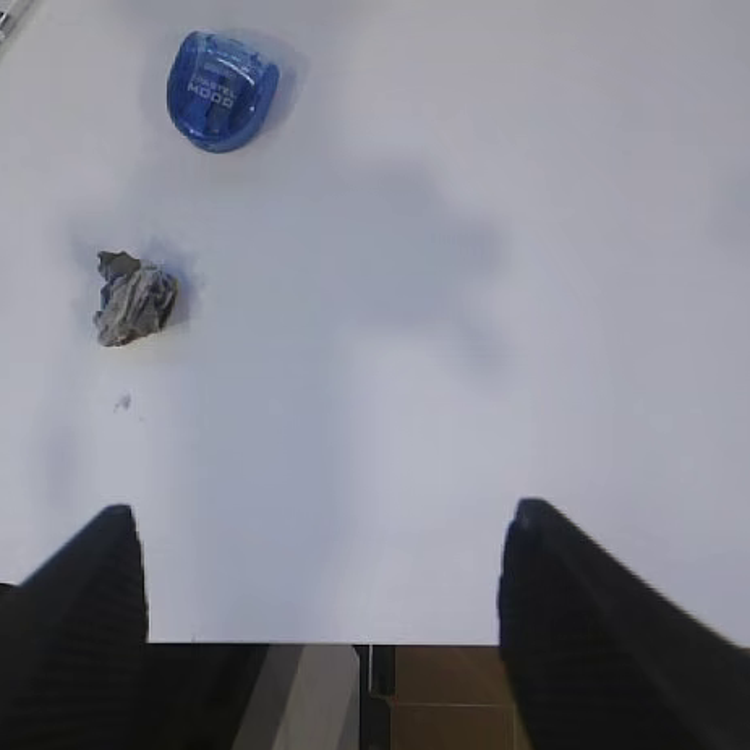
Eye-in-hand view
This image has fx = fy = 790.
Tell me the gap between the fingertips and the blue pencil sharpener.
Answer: Approx. 8.4 in.
